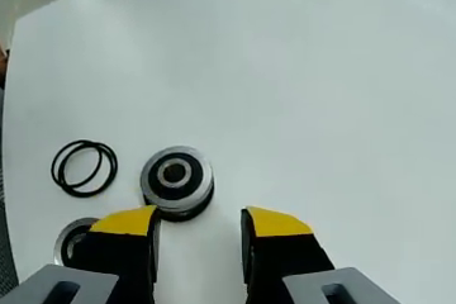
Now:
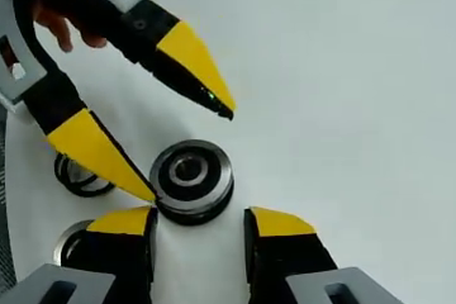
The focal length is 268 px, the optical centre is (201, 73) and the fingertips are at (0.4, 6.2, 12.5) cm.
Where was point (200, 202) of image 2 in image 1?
[185, 201]
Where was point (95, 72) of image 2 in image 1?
[83, 78]
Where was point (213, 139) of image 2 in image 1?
[195, 143]
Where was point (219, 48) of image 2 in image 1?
[205, 58]
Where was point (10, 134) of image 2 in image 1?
[6, 135]
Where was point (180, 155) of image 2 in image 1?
[167, 160]
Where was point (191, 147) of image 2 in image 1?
[177, 153]
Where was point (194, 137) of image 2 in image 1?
[179, 142]
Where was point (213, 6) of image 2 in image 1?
[200, 18]
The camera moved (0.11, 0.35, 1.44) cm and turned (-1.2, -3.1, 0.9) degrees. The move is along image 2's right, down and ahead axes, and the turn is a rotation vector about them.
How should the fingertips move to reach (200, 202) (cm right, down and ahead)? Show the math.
Same point in image 1: (185, 201)
Lens distortion: too large to triangulate
Depth ≈ 11.4 cm
Right of the camera ≈ 0.0 cm
Down from the camera ≈ 5.9 cm
Offset = (right, down, depth) − fingertips = (0.0, 5.9, 11.4) − (0.4, 6.2, 12.5) = (-0.4, -0.3, -1.1) cm
Would closing now pinch that exact spot? yes
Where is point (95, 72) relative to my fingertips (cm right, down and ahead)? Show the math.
Same point in image 1: (83, 78)
Lens distortion: small
Corrected for the turn = (83, 78) rotated by (1.2, 3.1, -0.9) degrees = (100, 74)
Parallax in x = 100 − 95 = 5 px, too small to triangulate
Depth ≈ 23.9 cm
Right of the camera ≈ -9.9 cm
Down from the camera ≈ -0.1 cm
Offset = (right, down, depth) − fingertips = (-9.9, -0.1, 23.9) − (0.4, 6.2, 12.5) = (-10.3, -6.3, 11.4) cm
Would closing now pinch that exact spot? no
